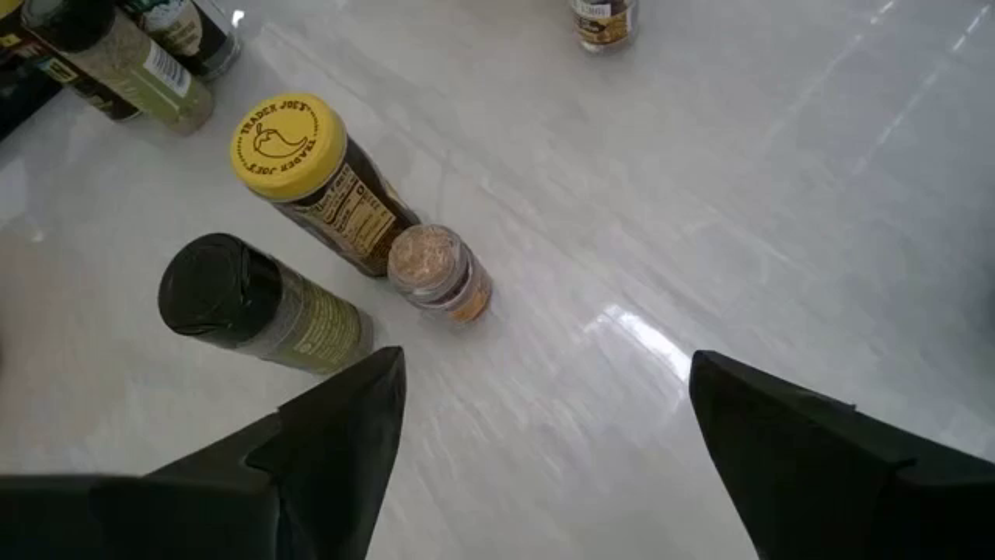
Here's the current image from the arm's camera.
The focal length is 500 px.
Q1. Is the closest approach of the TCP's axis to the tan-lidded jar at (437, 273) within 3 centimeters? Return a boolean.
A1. false

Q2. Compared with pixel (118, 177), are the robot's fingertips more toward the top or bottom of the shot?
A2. bottom

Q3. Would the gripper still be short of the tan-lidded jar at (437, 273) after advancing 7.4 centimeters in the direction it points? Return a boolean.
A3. true

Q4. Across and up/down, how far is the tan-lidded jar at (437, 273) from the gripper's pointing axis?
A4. 4.2 centimeters left and 2.2 centimeters down

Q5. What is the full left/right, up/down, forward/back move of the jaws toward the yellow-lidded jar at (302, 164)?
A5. 9.7 centimeters left, 2.8 centimeters up and 12.0 centimeters forward

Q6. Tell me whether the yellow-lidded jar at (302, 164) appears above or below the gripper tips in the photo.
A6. above

